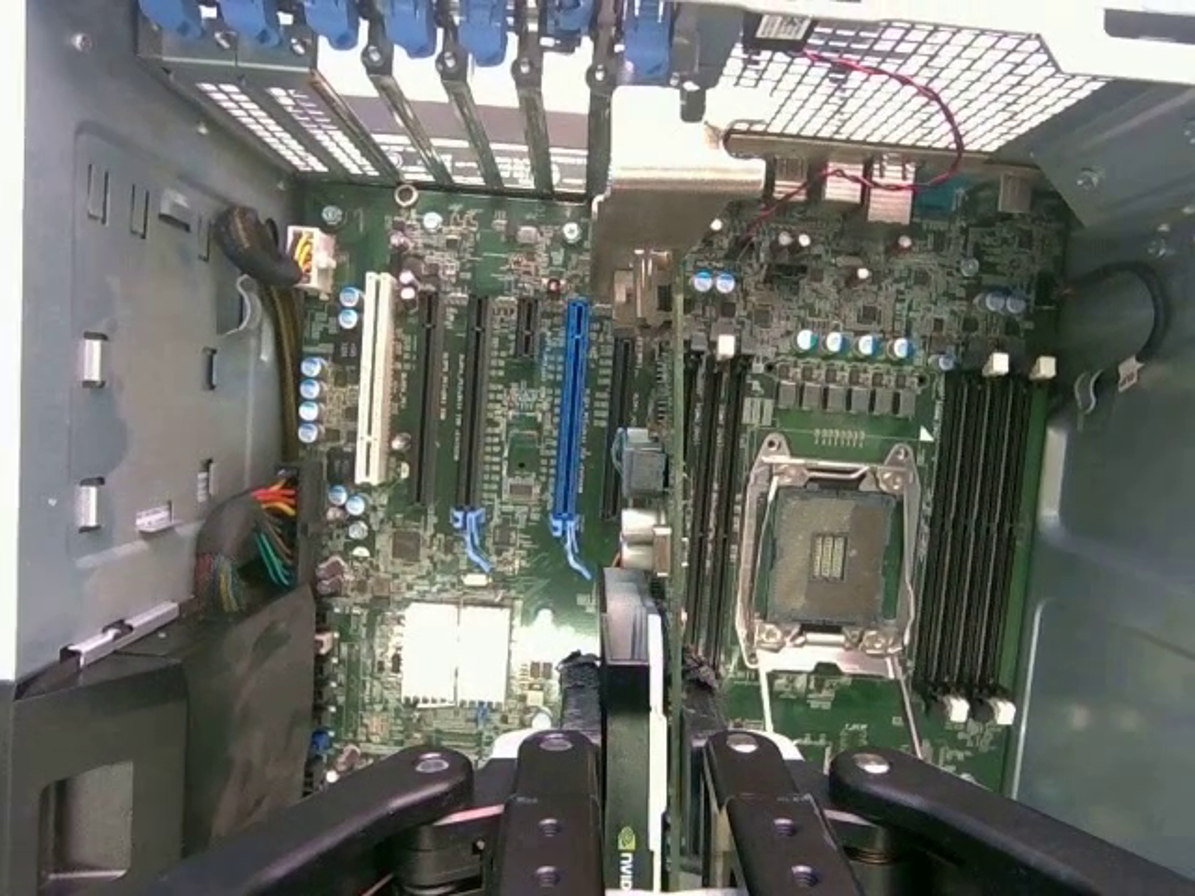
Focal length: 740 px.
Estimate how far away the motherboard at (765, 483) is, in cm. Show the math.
Physical size ≈ 30.5 cm
Opposite edges: (329, 482), (1033, 484)
Size in pixels = √((1033 − 329)² + (484 − 482)²) = 704 px
Depth = focal length × physical size ÷ size in pixels = 740 × 30.5 ÷ 704 = 32.1 cm
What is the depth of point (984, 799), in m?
0.089
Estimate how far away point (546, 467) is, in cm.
31.5
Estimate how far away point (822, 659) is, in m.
0.312
